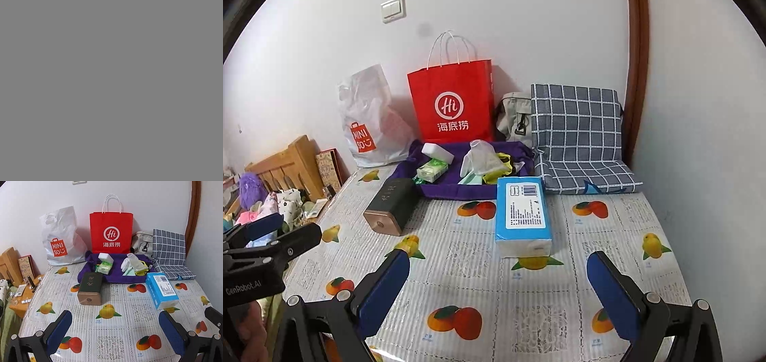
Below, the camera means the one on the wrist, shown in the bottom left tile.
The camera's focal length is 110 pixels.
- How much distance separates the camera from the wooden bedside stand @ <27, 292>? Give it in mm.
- Looks like 609 millimetres.
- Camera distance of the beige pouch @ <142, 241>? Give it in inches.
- 23.6 inches or so.
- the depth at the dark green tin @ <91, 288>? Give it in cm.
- Roughly 35.4 centimetres from the viewpoint.
